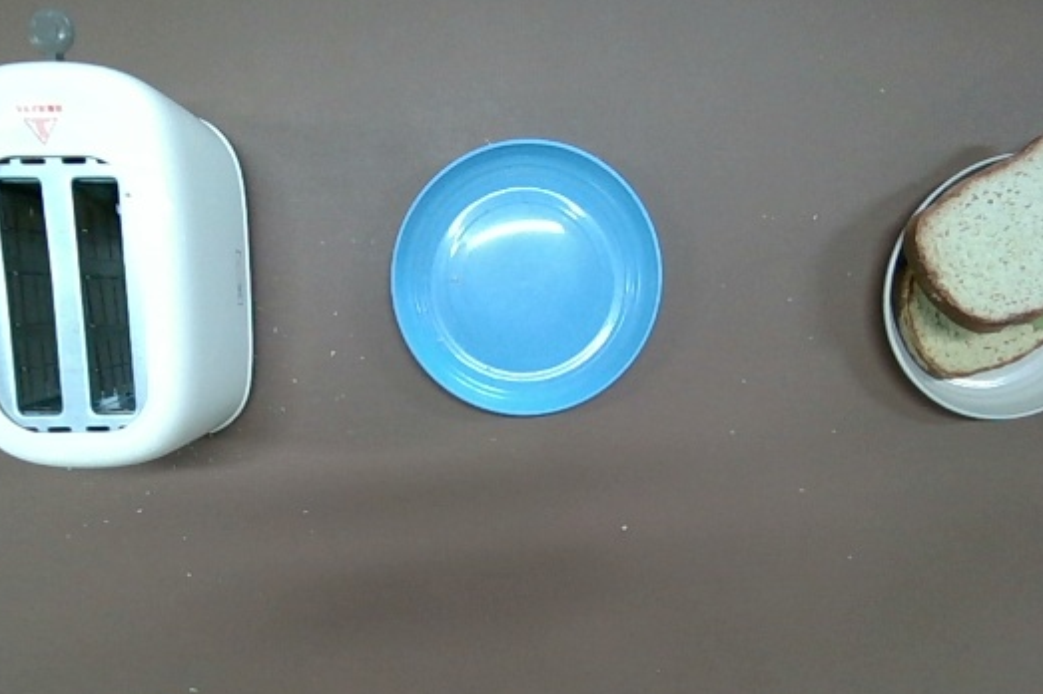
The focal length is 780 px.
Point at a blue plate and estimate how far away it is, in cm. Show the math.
Position in the image: (525, 268)
Edge pixels: (527, 140), (527, 413)
Span in pixels = 413 - 140 = 273 px
True span: about 19.6 cm
Depth = focal length * true span / span in pixels = 780 * 19.6 / 273 = 56.0 cm
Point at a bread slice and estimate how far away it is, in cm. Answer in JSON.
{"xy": [996, 252], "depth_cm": 53.4}
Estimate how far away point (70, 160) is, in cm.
41.4
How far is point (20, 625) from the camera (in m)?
0.622
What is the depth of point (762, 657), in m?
0.649
